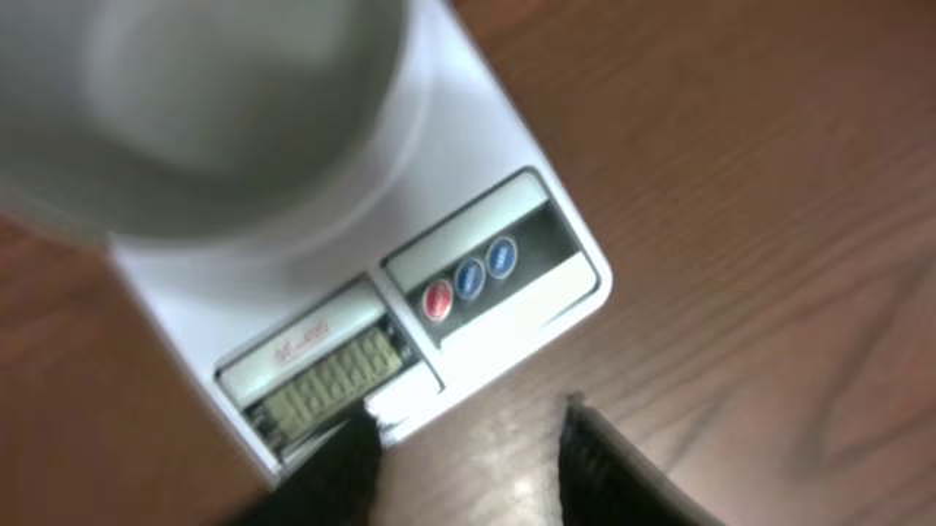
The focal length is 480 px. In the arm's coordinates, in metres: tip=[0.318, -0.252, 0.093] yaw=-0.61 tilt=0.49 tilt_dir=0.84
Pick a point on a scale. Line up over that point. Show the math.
Scale: at (378, 301)
Going straight down, the gripper lands at: (455, 359)
Error right in the picture ≈ -0.028 m
Error up in the picture ≈ 0.022 m
Picture right, in the arm's axes = (cos(yaw), sin(yaw)) = (cos(-0.61), sin(-0.61)) = (0.820, -0.573)
Picture up, in the arm's axes = (-sin(yaw), cos(yaw)) = (0.573, 0.820)
Move = error right * picture right + error up * picture up = -0.028 * (0.820, -0.573) + 0.022 * (0.573, 0.820) = (-0.010, 0.034) m
Target = tip + move = (0.318, -0.252) + (-0.010, 0.034) = (0.308, -0.218) m
Distance to move = sqrt((-0.010)^2 + 0.034^2) = 0.035 m
Lined up before the move (within 0.02 m)? 0.035 >= 0.02, so no
